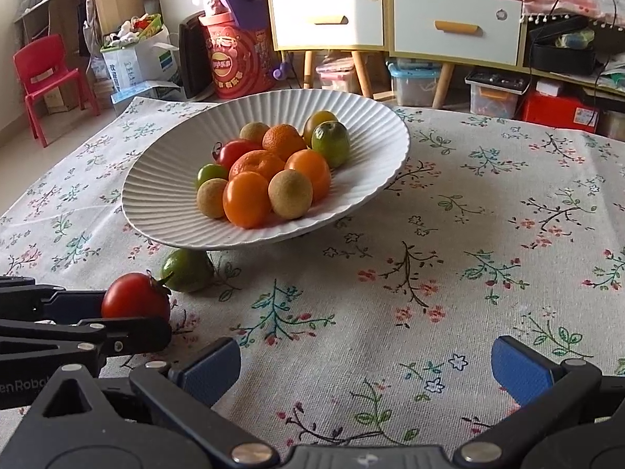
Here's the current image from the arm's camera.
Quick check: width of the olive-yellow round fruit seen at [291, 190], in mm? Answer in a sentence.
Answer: The physical width of the olive-yellow round fruit seen at [291, 190] comes out to 24 mm.
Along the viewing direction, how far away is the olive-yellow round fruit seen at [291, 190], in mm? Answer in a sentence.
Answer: The z-distance from the camera to the olive-yellow round fruit seen at [291, 190] is 211 mm.
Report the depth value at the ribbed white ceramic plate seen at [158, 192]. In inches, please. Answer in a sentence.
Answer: The ribbed white ceramic plate seen at [158, 192] appears at a camera distance of 10.0 in.
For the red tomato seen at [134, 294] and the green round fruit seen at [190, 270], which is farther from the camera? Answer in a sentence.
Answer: Between the red tomato seen at [134, 294] and the green round fruit seen at [190, 270], the more distant from the lens is the green round fruit.
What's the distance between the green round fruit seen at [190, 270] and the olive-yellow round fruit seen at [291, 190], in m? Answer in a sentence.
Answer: In the real scene, the green round fruit seen at [190, 270] and the olive-yellow round fruit seen at [291, 190] are separated by 0.076 m, point to point.
